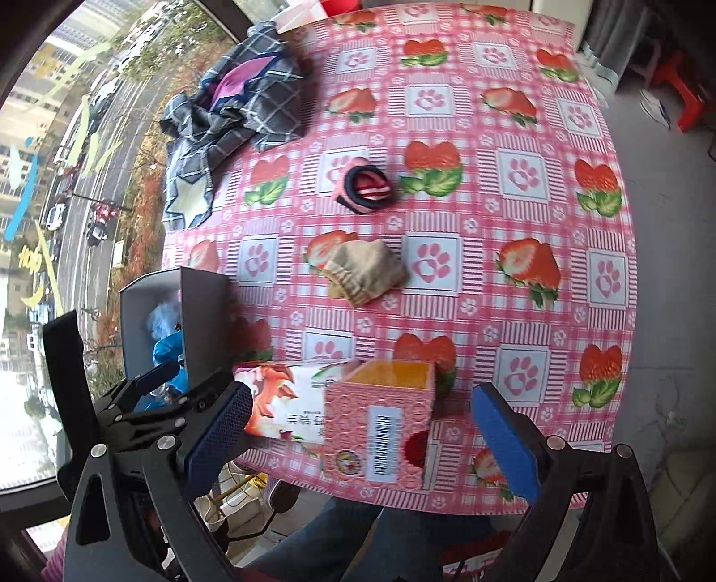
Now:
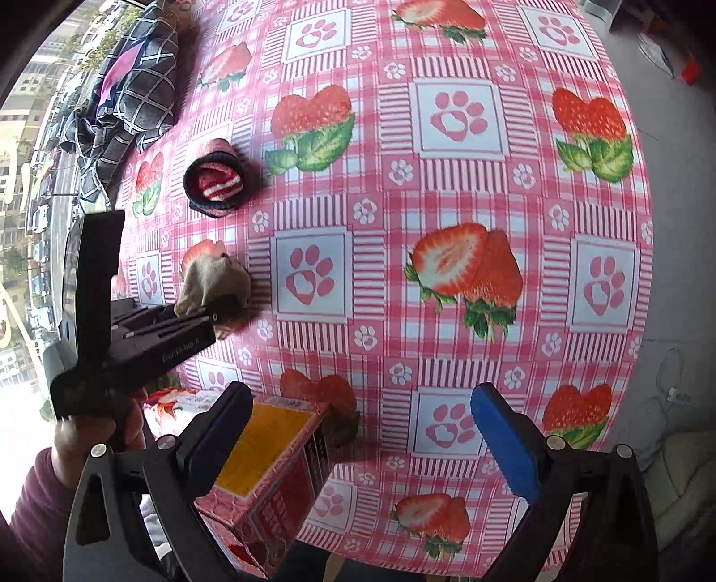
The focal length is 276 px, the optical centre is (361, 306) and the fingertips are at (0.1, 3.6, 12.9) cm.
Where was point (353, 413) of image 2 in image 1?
[453, 368]
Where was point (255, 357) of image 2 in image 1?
[375, 325]
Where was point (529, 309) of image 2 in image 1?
[565, 291]
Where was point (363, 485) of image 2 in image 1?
[448, 442]
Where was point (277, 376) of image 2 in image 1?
[393, 340]
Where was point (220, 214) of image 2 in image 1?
[364, 211]
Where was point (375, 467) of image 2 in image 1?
[462, 420]
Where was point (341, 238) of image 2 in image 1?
[455, 241]
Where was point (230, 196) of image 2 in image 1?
[380, 199]
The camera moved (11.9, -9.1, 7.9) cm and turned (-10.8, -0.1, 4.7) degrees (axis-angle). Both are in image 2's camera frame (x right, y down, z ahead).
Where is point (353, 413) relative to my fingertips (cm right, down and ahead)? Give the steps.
Same point in image 1: (453, 368)
Lens distortion: small
With the camera's turn undone = (453, 368) rotated by (10.8, 0.1, -4.7) degrees = (454, 308)
Disparity in y = 308 − 413 = -105 px
Pixels from centre = 308 − 306 = 2 px
Depth = (focal length × move down − pixels from centre × move ahead) / disparity = (276 × (-9.1) − 2 × 7.9) / (-105) = (-2511.6 − 15.8) / (-105) = -2527.4 / (-105) = 24.1 cm
Right of the camera ≈ -0.7 cm
Down from the camera ≈ 9.9 cm
Offset = (right, down, depth) − fingertips = (-0.7, 9.9, 24.1) − (0.1, 3.6, 12.9) = (-0.8, 6.3, 11.2) cm
Between the fingers? no
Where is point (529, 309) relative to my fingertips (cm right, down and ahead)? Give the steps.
Same point in image 1: (565, 291)
Lens distortion: too large to triangulate
Depth ≈ 17.8 cm
Right of the camera ≈ 12.5 cm
Down from the camera ≈ 0.2 cm
Offset = (right, down, depth) − fingertips = (12.5, 0.2, 17.8) − (0.1, 3.6, 12.9) = (12.4, -3.4, 4.9) cm
Between the fingers? no
